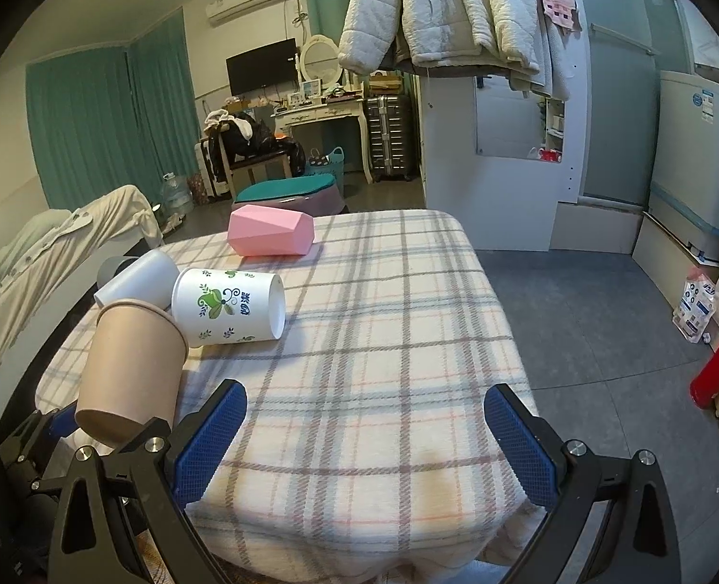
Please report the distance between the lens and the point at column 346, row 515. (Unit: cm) 12.1 cm
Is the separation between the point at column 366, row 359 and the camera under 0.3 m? yes
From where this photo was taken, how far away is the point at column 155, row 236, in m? 1.483 m
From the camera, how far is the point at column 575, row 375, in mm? 675 mm
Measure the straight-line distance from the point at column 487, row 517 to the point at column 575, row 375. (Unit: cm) 82.1 cm
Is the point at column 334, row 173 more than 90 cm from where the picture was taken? yes
